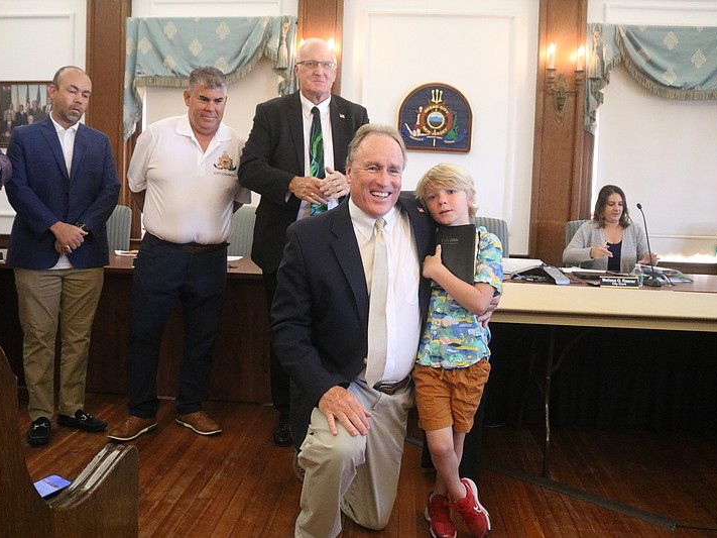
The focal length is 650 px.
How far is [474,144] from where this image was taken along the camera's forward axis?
17.0 ft

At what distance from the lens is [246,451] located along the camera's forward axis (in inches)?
107

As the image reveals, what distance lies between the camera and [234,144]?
282 centimetres

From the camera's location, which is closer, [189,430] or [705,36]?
[189,430]

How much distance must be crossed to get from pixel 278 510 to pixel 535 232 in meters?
3.57

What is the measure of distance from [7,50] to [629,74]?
5.06m

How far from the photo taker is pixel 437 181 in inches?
78.2

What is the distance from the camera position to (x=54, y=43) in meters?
5.38

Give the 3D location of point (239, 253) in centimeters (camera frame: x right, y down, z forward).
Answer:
(-80, -10, 440)

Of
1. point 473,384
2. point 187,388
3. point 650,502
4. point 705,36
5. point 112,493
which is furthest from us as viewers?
point 705,36

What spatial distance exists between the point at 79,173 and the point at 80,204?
132 millimetres

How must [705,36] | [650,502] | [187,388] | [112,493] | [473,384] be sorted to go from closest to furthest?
[112,493] → [473,384] → [650,502] → [187,388] → [705,36]

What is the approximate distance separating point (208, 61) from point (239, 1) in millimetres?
547

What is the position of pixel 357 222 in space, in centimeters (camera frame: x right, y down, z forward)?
(0, -14, 200)

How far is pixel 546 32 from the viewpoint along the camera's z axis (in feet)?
16.6

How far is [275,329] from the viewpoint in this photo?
6.22ft

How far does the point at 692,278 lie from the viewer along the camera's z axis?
372 centimetres

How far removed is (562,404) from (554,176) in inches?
98.8

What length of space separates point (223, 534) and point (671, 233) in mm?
4453

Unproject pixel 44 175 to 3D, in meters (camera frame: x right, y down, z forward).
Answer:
(-1.31, -0.39, 2.70)

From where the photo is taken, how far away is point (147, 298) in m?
2.74

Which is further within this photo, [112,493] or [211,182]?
[211,182]
